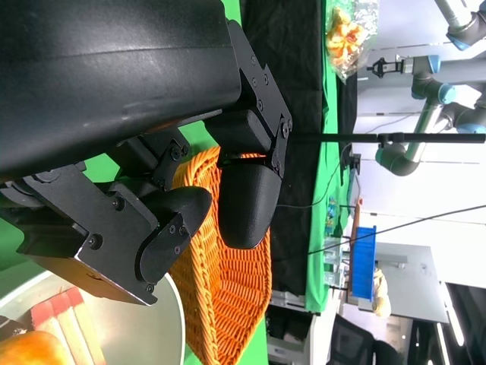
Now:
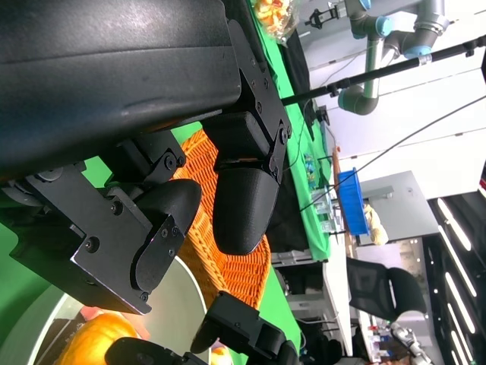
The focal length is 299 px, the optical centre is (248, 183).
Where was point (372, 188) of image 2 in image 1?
[385, 253]
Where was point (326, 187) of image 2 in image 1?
[342, 238]
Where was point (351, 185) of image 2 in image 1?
[369, 243]
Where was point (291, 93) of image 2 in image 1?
[335, 131]
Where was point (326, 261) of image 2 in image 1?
[317, 315]
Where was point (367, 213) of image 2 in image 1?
[377, 278]
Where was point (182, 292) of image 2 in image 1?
[163, 320]
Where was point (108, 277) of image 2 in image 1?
on the gripper
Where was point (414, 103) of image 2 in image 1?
[452, 179]
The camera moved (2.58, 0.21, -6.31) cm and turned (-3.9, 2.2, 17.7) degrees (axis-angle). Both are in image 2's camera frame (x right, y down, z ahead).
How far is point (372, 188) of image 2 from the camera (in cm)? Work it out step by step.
Match in image 1: (385, 253)
Lens distortion: small
With the camera's turn undone = (385, 253) rotated by (3.9, -2.2, -17.7) degrees = (382, 189)
Disparity in x = 382 - 372 = 10 px
Pixels from centre = 382 - 248 = 134 px
Depth = (focal length × move right - pixels from centre × move ahead) / disparity = (299 × 2.58 - 134 × (-6.31)) / 10 = (771.42 - (-845.54)) / 10 = 1616.96 / 10 = 161.7 cm
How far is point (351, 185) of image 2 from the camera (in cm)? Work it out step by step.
Match in image 1: (369, 243)
Lens distortion: small
With the camera's turn undone = (369, 243) rotated by (3.9, -2.2, -17.7) degrees = (364, 185)
Disparity in x = 364 - 351 = 13 px
Pixels from centre = 364 - 248 = 116 px
Depth = (focal length × move right - pixels from centre × move ahead) / disparity = (299 × 2.58 - 116 × (-6.31)) / 13 = (771.42 - (-731.96)) / 13 = 1503.38 / 13 = 115.6 cm
